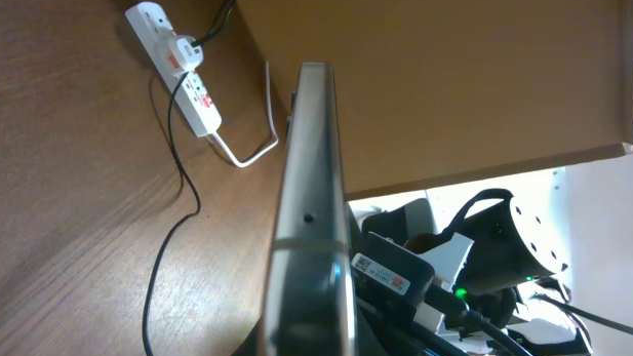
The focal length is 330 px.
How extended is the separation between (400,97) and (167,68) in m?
0.56

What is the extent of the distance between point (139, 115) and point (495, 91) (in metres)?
0.75

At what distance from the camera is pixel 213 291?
496 mm

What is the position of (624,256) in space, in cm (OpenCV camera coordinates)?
(225.6, 57.9, 239.2)

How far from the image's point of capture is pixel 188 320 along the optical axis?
43.8cm

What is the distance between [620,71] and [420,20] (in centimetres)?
43.8

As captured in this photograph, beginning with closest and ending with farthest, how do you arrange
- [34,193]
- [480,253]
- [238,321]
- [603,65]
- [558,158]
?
[480,253], [34,193], [238,321], [603,65], [558,158]

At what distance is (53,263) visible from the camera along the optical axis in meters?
0.31

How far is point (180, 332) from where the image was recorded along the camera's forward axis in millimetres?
421

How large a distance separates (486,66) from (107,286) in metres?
0.82

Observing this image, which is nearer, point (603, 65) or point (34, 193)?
point (34, 193)

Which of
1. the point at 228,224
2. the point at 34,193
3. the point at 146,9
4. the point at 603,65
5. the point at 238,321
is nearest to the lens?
the point at 34,193

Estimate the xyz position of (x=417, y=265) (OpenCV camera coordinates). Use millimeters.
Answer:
(50, 43, 165)

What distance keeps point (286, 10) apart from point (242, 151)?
384 mm

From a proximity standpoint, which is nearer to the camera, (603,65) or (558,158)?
(603,65)

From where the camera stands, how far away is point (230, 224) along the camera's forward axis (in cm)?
57.5

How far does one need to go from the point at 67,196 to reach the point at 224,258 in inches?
9.90

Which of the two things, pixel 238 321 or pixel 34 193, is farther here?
pixel 238 321

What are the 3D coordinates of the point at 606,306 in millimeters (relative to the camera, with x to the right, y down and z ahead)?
(2244, 991, 2524)

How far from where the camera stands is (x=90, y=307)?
33.1 cm

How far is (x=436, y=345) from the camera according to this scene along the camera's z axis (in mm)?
196

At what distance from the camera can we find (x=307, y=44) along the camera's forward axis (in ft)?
2.74

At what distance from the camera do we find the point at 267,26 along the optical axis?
837 millimetres
